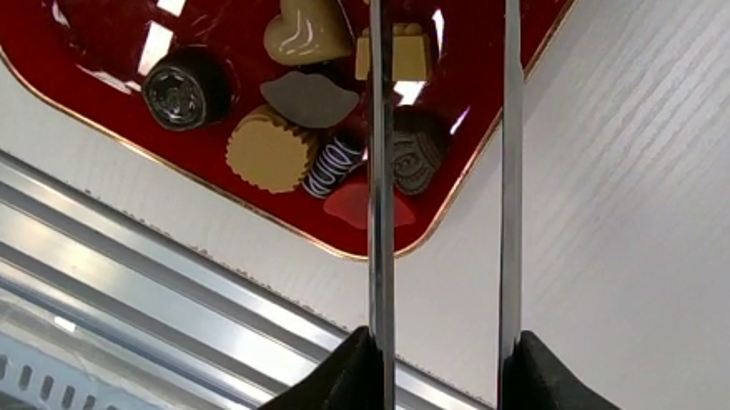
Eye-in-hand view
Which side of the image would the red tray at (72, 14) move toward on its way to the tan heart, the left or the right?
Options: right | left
right

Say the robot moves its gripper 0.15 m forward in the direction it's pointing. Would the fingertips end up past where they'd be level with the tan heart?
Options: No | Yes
Yes

